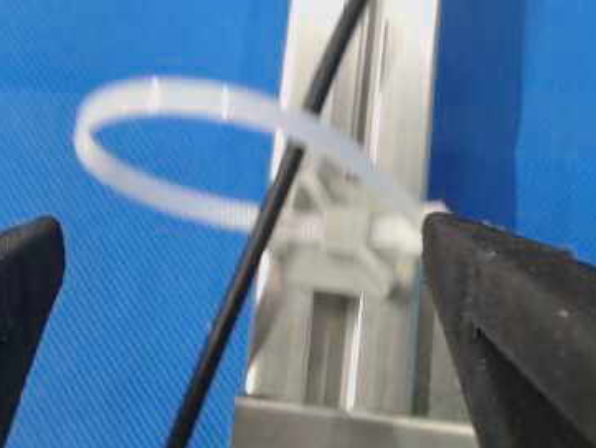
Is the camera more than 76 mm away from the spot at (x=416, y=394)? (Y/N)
Y
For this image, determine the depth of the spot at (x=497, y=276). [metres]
0.124 m
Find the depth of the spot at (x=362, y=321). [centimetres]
18.8 cm
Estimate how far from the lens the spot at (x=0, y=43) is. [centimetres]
23.5 cm
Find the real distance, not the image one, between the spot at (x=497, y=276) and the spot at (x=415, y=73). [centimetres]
8.8 cm
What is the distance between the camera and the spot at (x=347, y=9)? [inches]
8.2 in
